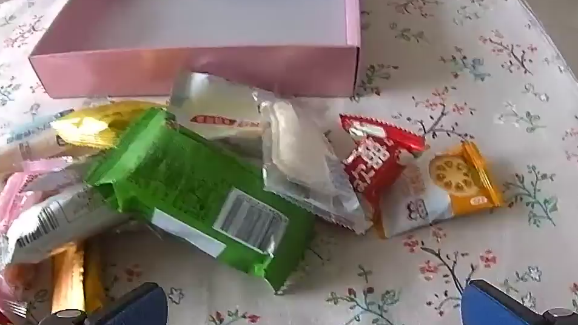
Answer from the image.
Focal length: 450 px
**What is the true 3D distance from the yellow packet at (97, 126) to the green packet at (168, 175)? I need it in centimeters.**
~6.4 cm

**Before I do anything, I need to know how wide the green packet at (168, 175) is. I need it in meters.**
It's about 0.046 m across.

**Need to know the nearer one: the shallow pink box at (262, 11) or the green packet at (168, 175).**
It's the green packet.

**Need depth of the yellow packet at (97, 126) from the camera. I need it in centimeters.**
Somewhere near 22.5 cm.

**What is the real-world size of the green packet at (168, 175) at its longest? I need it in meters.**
0.109 m.

